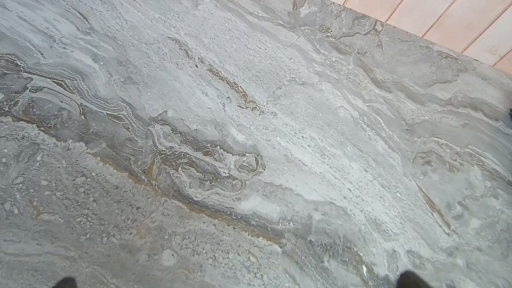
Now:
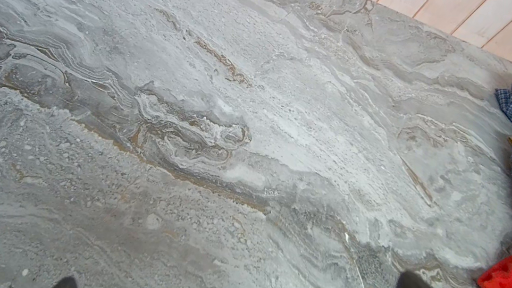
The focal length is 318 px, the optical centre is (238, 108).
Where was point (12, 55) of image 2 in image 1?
[29, 89]
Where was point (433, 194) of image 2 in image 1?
[452, 222]
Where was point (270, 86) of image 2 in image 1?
[282, 113]
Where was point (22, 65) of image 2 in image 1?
[39, 99]
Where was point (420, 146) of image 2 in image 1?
[436, 171]
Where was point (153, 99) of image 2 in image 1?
[167, 130]
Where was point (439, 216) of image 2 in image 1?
[458, 245]
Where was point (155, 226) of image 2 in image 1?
[171, 262]
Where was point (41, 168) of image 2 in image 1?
[58, 204]
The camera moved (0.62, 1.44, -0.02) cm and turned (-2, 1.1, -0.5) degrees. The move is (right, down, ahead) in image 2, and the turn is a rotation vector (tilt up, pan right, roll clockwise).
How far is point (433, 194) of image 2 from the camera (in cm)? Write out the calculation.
Match in image 1: (452, 222)
Lens distortion: small, but non-square pixels can throw off triangulation
Depth ≈ 31.9 cm
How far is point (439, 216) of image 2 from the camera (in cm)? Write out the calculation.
Match in image 1: (458, 245)
Lens distortion: small, but non-square pixels can throw off triangulation
Depth ≈ 30.7 cm
